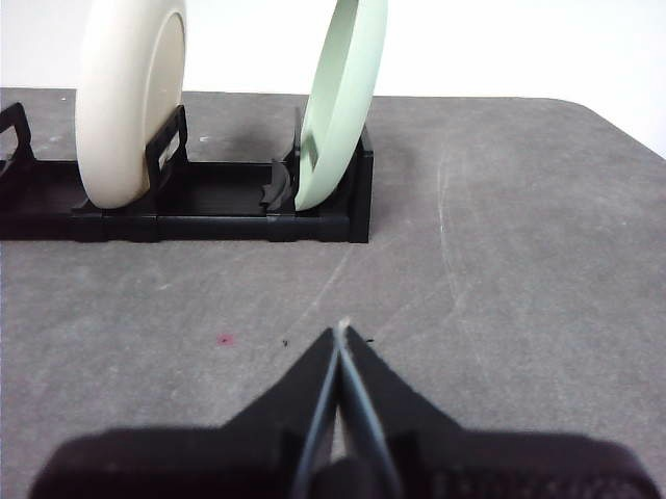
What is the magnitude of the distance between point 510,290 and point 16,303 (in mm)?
338

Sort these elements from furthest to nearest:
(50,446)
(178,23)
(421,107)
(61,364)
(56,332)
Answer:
(421,107) > (178,23) > (56,332) > (61,364) > (50,446)

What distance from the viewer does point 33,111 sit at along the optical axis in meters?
0.63

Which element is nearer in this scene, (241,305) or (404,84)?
(241,305)

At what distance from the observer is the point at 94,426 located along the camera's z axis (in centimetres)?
23.8

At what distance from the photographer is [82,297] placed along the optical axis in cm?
31.9

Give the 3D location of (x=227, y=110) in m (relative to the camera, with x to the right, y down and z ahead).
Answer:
(-0.160, -0.193, 0.658)

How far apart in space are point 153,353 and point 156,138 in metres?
0.17

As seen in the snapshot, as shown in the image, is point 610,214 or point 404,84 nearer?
point 610,214

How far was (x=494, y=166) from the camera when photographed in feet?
1.69

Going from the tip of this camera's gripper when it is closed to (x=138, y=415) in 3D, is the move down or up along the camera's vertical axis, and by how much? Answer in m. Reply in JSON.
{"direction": "down", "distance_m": 0.061}

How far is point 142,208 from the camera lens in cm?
36.8

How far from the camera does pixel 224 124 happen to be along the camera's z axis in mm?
612

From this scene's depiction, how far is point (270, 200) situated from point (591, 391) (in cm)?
27.3

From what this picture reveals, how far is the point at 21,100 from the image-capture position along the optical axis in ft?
2.17

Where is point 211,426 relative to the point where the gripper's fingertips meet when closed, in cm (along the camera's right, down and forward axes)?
(-6.6, 6.6, 10.7)

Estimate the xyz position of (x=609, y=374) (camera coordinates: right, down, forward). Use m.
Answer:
(0.157, 0.074, 0.276)

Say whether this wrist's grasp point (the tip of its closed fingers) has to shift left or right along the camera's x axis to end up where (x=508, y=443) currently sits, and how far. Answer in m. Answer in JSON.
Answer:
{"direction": "right", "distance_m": 0.020}

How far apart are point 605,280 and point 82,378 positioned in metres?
0.35

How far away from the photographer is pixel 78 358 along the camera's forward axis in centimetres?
27.5

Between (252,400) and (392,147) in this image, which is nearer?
(252,400)

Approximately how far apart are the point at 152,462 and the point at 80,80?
29.0 cm

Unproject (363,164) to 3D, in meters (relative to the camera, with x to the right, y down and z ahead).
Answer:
(0.017, -0.062, 0.346)

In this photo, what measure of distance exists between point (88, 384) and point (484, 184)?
38.7 centimetres

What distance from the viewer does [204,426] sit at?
0.790 feet

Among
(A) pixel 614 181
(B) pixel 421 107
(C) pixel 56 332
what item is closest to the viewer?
(C) pixel 56 332

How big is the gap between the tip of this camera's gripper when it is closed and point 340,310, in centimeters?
18.4
